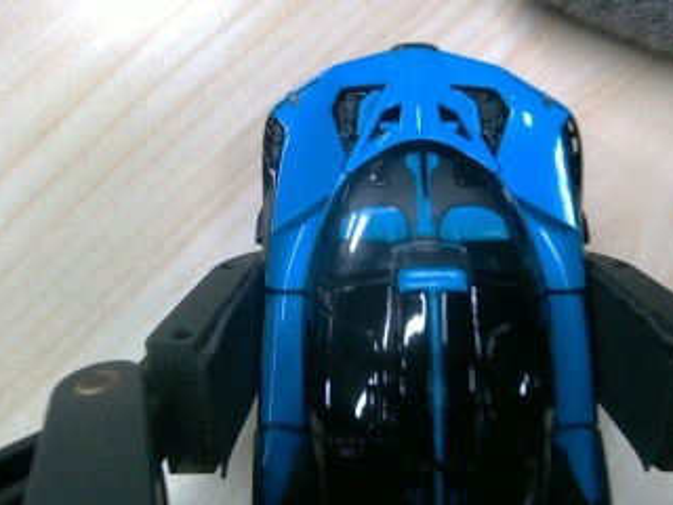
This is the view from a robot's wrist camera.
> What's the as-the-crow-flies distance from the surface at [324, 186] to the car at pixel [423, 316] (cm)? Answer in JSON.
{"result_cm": 3.0}
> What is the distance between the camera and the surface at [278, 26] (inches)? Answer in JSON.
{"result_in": 5.2}
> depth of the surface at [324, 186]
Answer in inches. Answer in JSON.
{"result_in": 3.3}
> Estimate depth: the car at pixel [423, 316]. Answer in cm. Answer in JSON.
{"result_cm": 7.0}
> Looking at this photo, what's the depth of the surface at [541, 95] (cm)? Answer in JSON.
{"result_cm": 8.6}
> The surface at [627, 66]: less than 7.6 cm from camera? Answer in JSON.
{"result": false}
